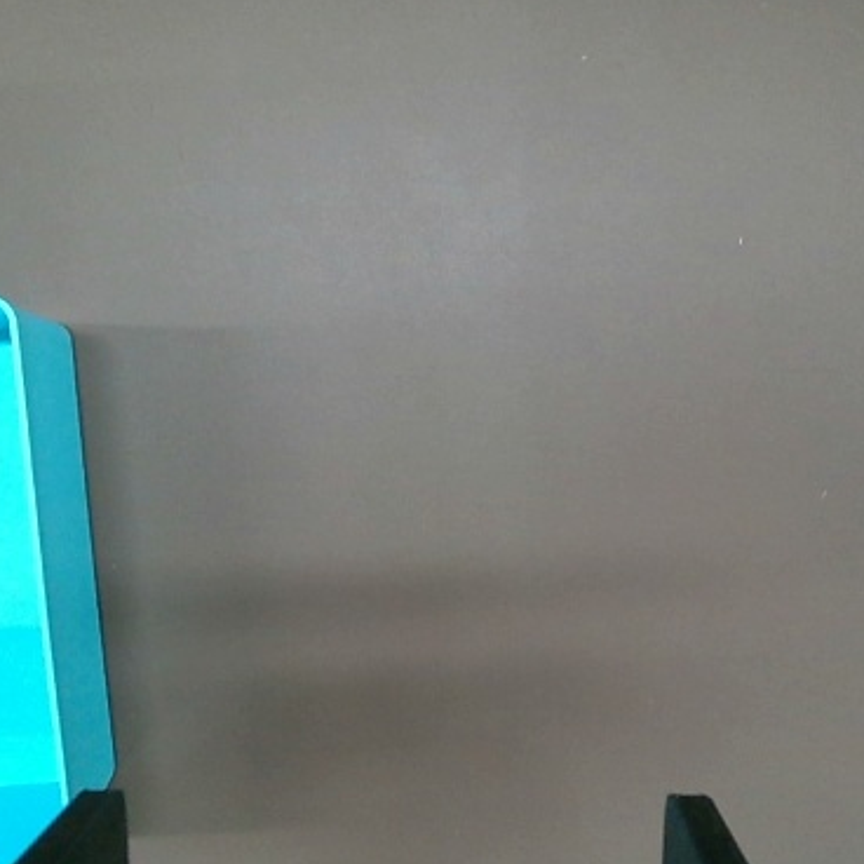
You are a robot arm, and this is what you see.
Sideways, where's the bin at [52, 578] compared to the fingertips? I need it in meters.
That's 0.211 meters to the left.
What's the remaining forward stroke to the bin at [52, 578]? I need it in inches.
Close to 13.0 inches.
